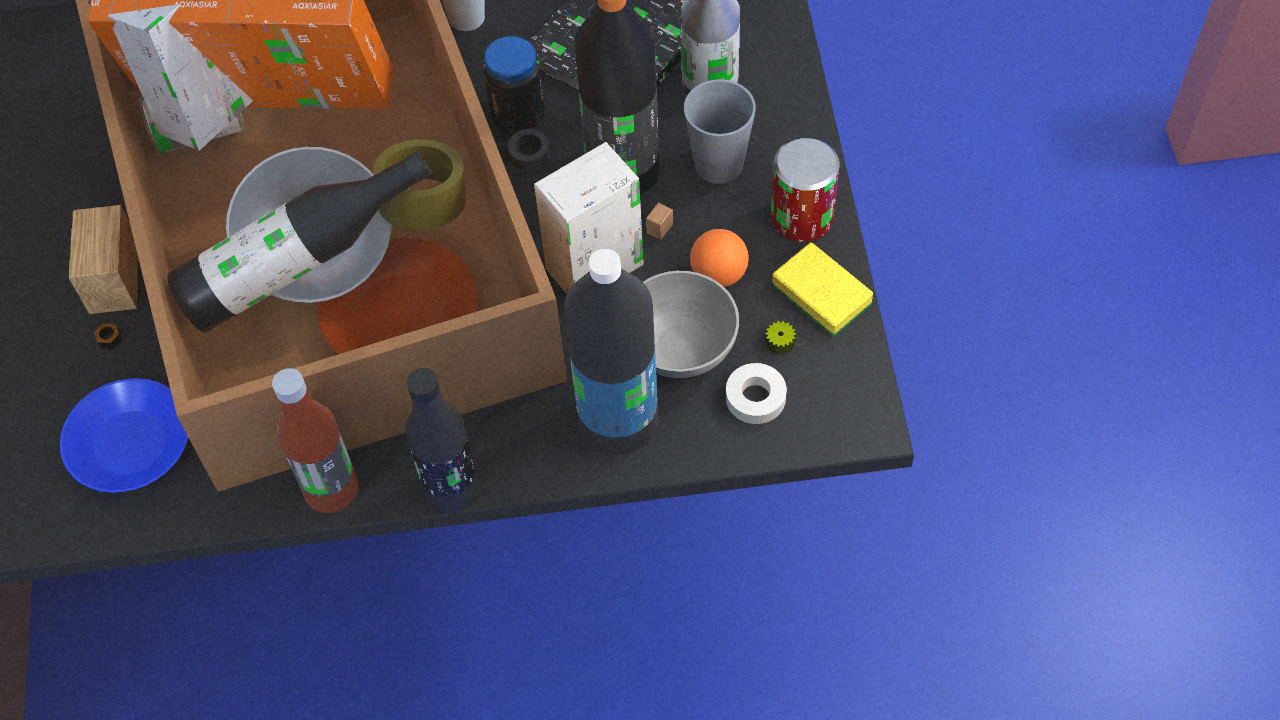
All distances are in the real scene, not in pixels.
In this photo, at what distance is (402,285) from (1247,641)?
140.1cm

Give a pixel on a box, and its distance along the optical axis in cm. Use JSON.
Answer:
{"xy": [276, 48], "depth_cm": 192.5}

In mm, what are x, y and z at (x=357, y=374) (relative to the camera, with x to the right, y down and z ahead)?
(-291, 15, 1796)

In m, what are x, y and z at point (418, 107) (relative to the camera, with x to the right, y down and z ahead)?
(-0.274, -0.312, 2.155)

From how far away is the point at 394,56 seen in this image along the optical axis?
219.8 cm

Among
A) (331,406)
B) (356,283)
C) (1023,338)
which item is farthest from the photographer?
(1023,338)

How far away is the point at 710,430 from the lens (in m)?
1.91

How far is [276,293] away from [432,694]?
86.8cm

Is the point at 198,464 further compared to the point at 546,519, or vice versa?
the point at 546,519

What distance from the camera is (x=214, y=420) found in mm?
1777

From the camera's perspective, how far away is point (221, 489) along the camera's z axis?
6.208ft

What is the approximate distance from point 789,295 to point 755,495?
0.80 meters

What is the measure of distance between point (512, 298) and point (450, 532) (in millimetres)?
803

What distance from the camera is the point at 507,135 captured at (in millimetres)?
2132

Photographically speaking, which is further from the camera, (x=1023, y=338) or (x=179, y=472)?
(x=1023, y=338)

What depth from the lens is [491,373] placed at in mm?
1884

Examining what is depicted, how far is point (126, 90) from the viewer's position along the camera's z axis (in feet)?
7.10

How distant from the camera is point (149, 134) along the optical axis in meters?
2.08
